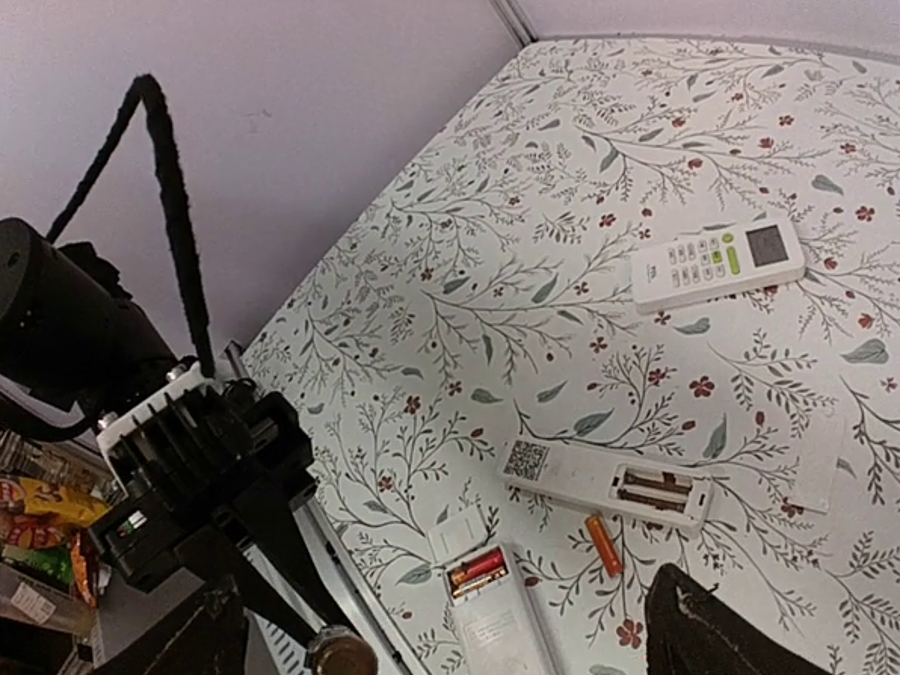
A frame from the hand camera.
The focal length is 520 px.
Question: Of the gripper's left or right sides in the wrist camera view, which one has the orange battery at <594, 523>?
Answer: right

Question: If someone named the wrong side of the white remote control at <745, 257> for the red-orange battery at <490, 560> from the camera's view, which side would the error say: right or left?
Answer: right

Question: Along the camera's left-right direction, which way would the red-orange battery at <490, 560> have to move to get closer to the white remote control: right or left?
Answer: right

